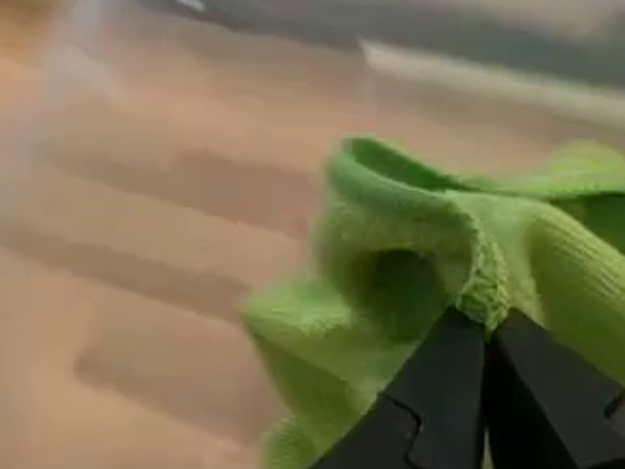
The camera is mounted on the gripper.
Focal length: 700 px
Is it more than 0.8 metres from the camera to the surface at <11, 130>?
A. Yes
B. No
B.
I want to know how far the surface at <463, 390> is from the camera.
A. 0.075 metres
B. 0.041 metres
A.
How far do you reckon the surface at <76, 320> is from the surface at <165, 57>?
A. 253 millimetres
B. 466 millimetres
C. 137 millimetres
C.
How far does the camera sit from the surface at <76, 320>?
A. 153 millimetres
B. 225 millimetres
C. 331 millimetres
C.
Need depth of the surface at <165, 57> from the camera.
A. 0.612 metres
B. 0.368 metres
B.
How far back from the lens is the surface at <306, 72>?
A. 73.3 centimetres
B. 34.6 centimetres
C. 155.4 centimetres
B.
